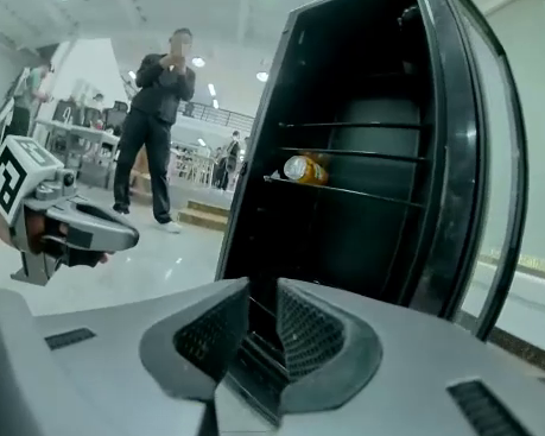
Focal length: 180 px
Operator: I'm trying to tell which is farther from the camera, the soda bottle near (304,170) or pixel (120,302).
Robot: Pixel (120,302)
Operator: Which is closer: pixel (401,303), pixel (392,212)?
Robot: Pixel (401,303)
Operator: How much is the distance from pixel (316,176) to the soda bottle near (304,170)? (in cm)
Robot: 4.4 cm
